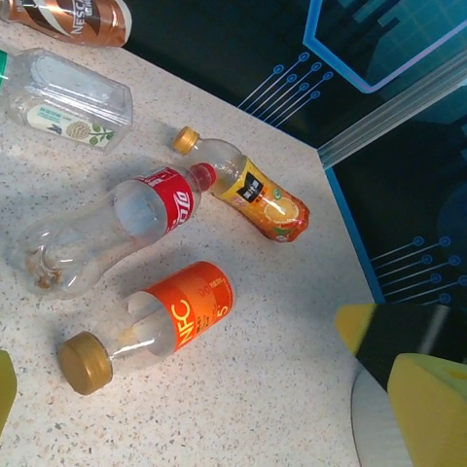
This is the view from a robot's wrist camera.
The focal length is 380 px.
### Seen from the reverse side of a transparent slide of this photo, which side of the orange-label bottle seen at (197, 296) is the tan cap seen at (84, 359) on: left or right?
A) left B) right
B

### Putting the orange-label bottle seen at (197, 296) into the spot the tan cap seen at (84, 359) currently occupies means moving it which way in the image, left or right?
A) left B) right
A

